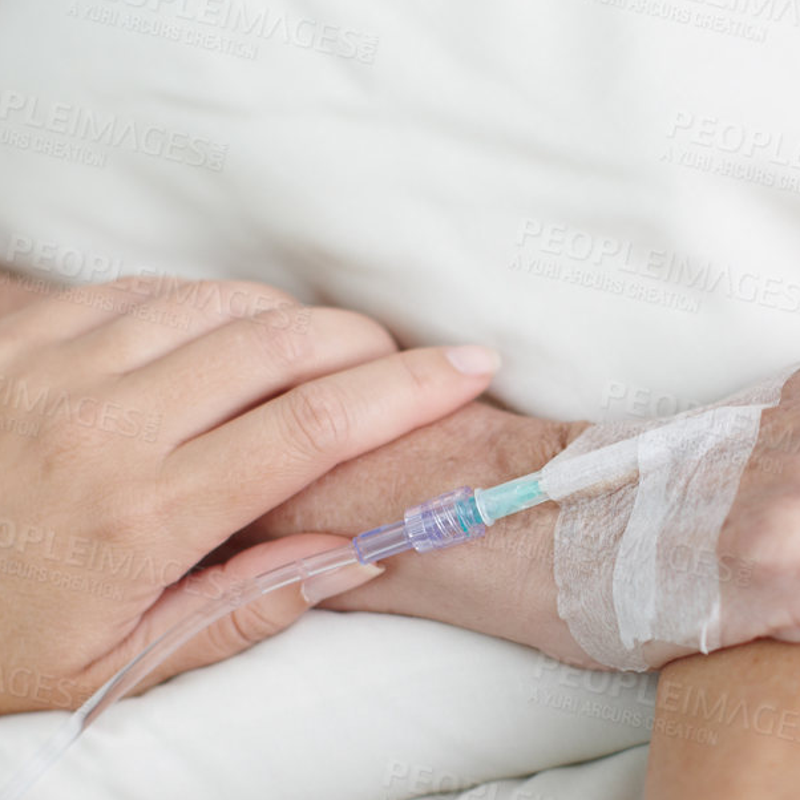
how far away is the medical tape on hand from the camera in this shot
Answer:
40.5 centimeters
In this picture, how far from the camera is the clear iv tubing?
Answer:
43.5 centimeters
the depth at the surface at (505, 41)?
Answer:
43.6 centimeters
